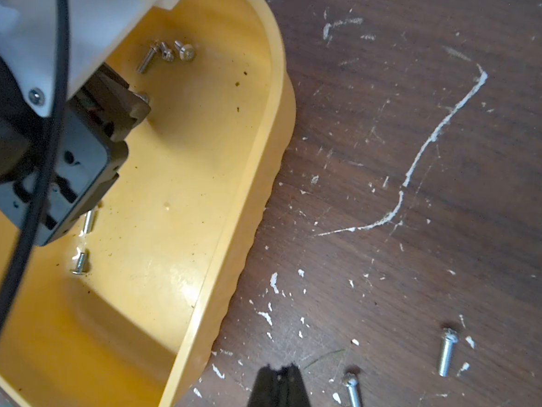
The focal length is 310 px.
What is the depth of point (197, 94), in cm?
21.6
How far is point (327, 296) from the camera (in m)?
0.19
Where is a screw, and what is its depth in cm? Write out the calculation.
Position in the image: (448, 338)
Endpoints: (445, 376), (451, 328)
Apparent size = √((451 − 445)² + (376 − 328)²) = 48 px
True size ≈ 2.5 cm
Distance from the camera = focal length × true size ÷ apparent size = 310 × 2.5 ÷ 48 = 16.1 cm
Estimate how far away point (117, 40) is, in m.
0.11
